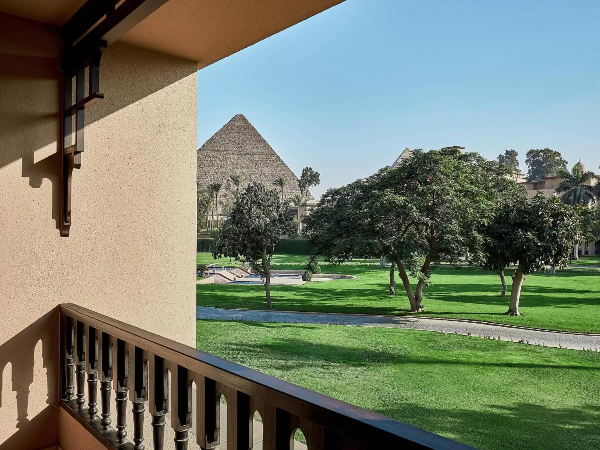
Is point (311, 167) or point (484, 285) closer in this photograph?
point (484, 285)

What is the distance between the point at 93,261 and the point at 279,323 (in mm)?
9981

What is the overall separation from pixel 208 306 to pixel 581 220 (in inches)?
488

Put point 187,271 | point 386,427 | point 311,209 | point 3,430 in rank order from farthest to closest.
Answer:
point 311,209 → point 187,271 → point 3,430 → point 386,427

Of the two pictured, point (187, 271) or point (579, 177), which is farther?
point (579, 177)

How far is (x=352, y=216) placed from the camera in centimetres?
1268

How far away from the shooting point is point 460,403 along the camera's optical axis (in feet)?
24.0

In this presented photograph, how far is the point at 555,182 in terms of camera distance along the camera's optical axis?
3273 cm

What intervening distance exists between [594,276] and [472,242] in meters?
12.0

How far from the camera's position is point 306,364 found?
867 centimetres

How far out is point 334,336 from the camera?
10390mm

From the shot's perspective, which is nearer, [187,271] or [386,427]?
[386,427]

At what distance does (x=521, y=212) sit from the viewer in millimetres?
11239

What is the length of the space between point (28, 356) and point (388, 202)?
10.6 m

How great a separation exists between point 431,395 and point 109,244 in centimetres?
720

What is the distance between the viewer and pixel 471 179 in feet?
43.3

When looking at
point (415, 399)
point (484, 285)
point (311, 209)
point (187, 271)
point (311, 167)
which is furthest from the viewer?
point (311, 167)

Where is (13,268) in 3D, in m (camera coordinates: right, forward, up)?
(-0.95, 1.60, -0.14)

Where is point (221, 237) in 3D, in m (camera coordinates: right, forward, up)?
(-2.14, 13.05, -0.34)

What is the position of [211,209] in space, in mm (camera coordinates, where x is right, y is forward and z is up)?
(-8735, 47262, 1522)

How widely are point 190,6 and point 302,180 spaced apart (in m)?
51.2

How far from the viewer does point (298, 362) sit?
873cm

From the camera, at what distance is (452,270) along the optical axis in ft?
79.6
